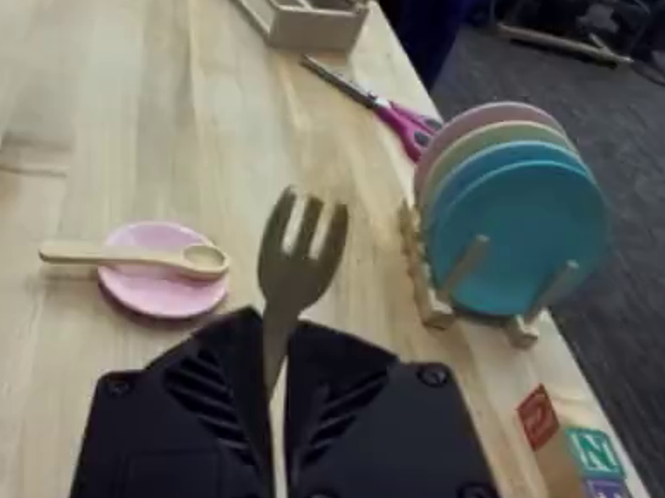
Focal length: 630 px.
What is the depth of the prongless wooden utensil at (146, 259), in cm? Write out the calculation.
Real size ≈ 10.7 cm
Opposite edges: (41, 257), (227, 262)
Size in the image = sqrt((227 - 41)^2 + (262 - 257)^2) = 186 px
Distance from the camera = focal length * real size / size in the image = 630 * 10.7 / 186 = 36.2 cm
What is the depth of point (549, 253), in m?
0.409
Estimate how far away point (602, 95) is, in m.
3.518
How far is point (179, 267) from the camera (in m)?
0.373
